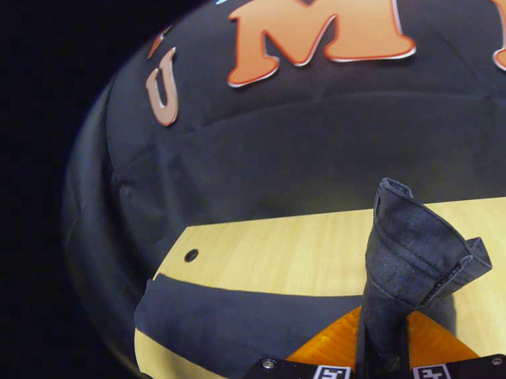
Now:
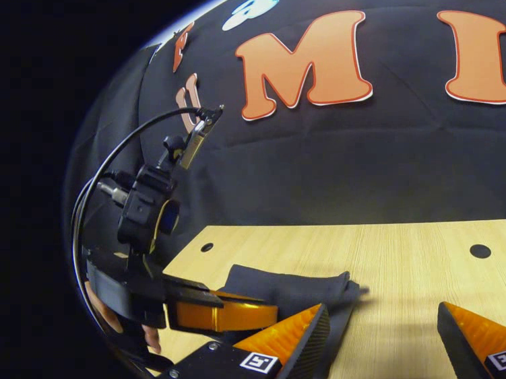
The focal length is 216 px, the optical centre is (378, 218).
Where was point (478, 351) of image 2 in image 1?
on the gripper
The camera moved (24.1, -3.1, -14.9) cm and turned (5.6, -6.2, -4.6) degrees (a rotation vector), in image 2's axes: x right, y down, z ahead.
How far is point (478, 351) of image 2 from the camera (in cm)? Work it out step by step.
In image 1: it moves with the camera, so can't triangulate
Depth ≈ 7.9 cm
